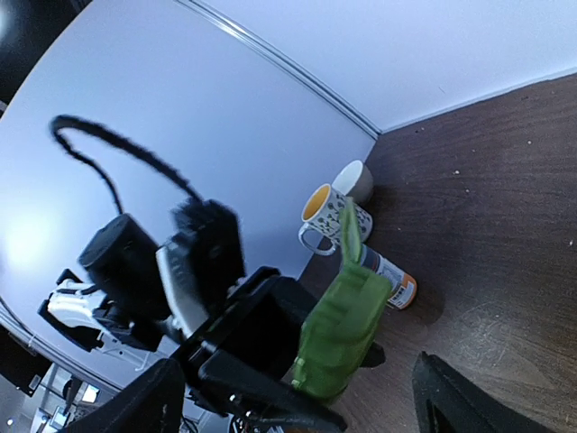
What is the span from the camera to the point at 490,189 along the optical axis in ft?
1.21

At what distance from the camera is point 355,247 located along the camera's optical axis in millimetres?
129

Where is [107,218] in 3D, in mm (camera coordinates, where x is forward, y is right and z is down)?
(651, -450, 10)

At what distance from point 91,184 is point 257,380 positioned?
70.3 cm

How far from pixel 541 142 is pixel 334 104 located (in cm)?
60.4

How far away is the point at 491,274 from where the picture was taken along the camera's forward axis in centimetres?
30.2

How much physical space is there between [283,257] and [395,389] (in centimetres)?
50.7

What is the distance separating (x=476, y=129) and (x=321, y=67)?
451mm

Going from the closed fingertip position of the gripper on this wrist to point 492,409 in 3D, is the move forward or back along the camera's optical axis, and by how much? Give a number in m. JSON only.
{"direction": "back", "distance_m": 0.035}

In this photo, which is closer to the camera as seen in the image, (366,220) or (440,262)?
(440,262)

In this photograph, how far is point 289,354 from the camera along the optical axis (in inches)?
8.07

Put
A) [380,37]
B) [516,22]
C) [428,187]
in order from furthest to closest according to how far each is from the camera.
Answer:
1. [380,37]
2. [428,187]
3. [516,22]

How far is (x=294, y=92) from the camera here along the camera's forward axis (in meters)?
0.81

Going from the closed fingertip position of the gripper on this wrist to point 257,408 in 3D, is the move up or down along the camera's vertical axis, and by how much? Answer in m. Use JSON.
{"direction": "down", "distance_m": 0.061}

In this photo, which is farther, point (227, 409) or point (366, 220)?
point (366, 220)

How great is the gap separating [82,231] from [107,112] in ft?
0.99

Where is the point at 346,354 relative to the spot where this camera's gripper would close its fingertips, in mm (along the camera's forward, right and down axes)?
(12, 18, -3)

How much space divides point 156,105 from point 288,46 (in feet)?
1.24

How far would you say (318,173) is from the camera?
0.83m

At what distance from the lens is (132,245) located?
19.9cm

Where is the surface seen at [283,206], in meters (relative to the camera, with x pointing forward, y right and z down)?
(0.797, -0.025, -0.022)

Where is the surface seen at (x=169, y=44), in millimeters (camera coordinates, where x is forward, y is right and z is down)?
(693, -332, -458)

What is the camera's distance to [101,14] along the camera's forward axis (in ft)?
2.03

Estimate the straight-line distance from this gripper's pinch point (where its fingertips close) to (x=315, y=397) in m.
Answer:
0.05

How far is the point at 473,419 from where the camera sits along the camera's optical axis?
0.205 feet

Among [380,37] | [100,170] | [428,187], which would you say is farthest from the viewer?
[100,170]
